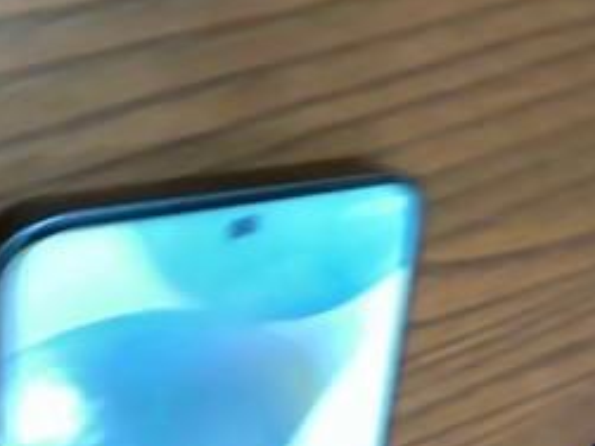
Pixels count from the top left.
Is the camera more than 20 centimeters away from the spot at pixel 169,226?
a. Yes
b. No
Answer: b
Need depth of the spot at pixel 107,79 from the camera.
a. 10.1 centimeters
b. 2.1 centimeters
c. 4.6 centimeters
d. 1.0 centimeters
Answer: a
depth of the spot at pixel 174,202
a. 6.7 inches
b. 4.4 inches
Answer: b
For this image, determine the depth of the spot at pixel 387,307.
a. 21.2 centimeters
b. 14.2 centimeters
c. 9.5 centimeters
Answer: b
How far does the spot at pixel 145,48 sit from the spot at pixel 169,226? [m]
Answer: 0.025 meters
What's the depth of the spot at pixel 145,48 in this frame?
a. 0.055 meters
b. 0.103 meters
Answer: b
